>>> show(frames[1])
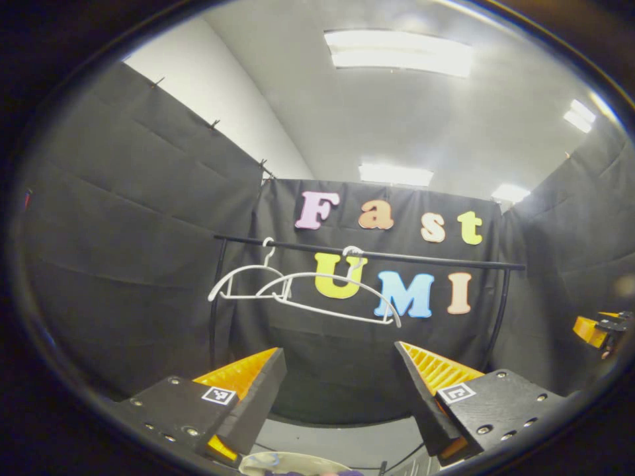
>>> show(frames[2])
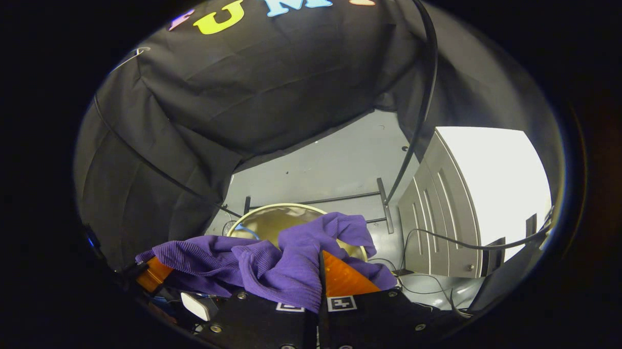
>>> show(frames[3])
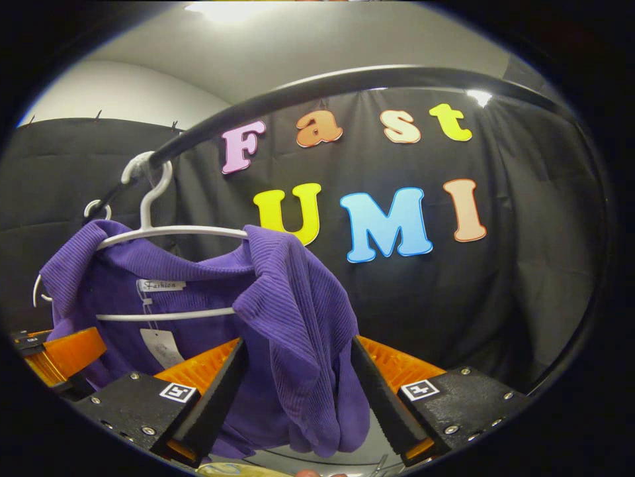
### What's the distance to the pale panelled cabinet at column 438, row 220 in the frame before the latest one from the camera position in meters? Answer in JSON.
{"estimate_m": 0.3}

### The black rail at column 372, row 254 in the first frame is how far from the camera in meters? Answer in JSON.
{"estimate_m": 0.5}

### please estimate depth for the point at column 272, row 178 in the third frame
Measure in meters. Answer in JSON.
{"estimate_m": 1.0}

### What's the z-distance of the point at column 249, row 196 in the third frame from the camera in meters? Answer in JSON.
{"estimate_m": 1.0}

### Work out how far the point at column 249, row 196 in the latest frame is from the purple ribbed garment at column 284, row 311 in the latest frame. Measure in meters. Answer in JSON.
{"estimate_m": 1.0}

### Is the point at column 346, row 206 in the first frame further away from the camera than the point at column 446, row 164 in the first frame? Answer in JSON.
{"estimate": false}

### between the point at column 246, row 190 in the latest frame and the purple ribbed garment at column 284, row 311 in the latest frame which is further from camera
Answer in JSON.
{"estimate": "point at column 246, row 190 in the latest frame"}

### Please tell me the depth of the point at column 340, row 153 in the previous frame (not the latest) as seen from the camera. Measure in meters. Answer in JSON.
{"estimate_m": 1.0}

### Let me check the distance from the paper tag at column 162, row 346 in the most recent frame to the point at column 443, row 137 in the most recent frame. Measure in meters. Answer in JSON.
{"estimate_m": 1.2}

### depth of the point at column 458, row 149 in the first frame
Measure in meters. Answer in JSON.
{"estimate_m": 2.3}

